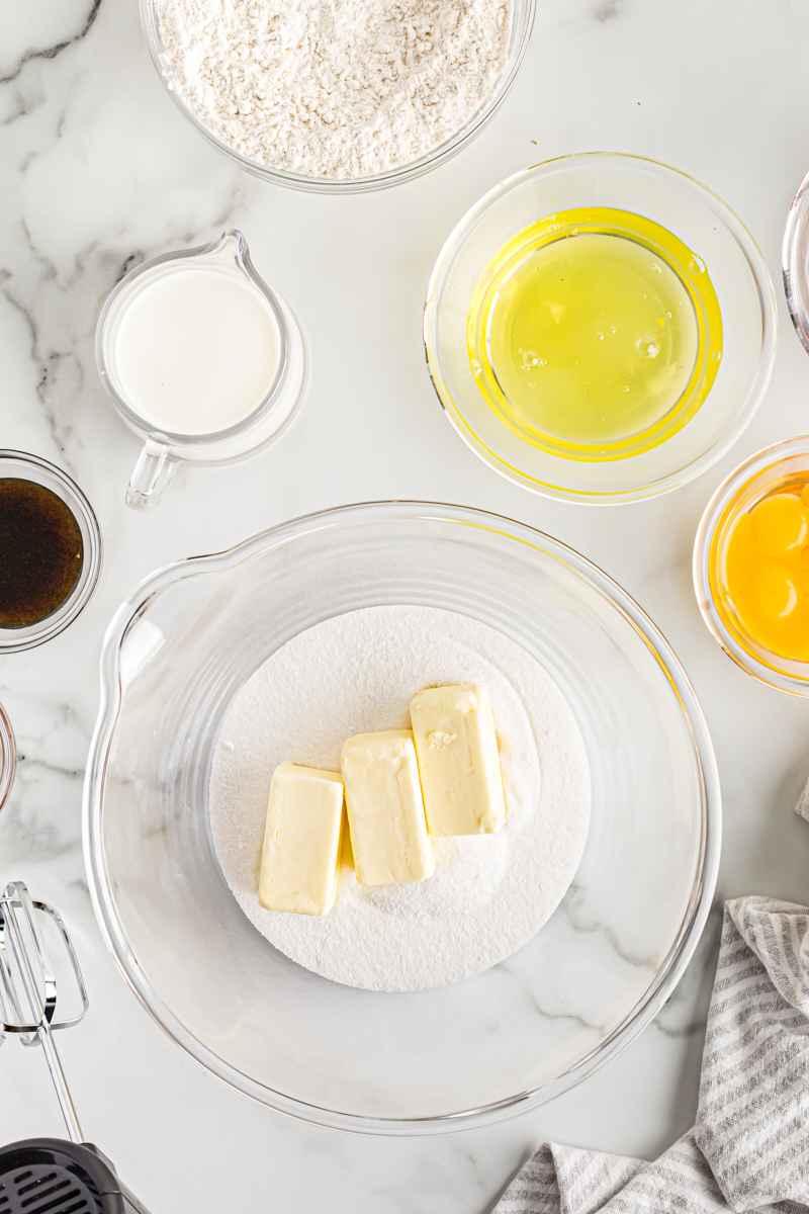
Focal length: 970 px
how far is it point column 802, row 190 to the glass mixing bowl at pixel column 467, row 1018
a. 313 mm b. 443 mm c. 157 mm d. 222 mm
b. 443 mm
Can you estimate how far the glass measuring cup at pixel column 210, row 441 is from the stick of butter at pixel column 386, row 808?
a. 463 mm b. 191 mm c. 297 mm d. 122 mm
b. 191 mm
distance camera the glass mixing bowl at pixel column 467, row 1018
a. 320 mm b. 498 mm
b. 498 mm
Depth estimate for the stick of butter at pixel column 386, row 808, please.
a. 442 mm b. 200 mm c. 298 mm d. 135 mm
a. 442 mm
From this vantage point, how far off is point column 802, row 190?
a. 98 mm b. 279 mm c. 165 mm d. 472 mm
d. 472 mm
Estimate the true distance between the small glass bowl at pixel column 677, row 220 and point column 257, row 955.
a. 1785 mm b. 429 mm c. 210 mm d. 875 mm
b. 429 mm
what is distance between point column 533, row 1007 and point column 70, row 932
a. 114 mm b. 247 mm
b. 247 mm
What's the z-distance of the small glass bowl at pixel column 677, row 220 from the camera?
a. 4871 mm b. 485 mm c. 2257 mm d. 1046 mm
b. 485 mm
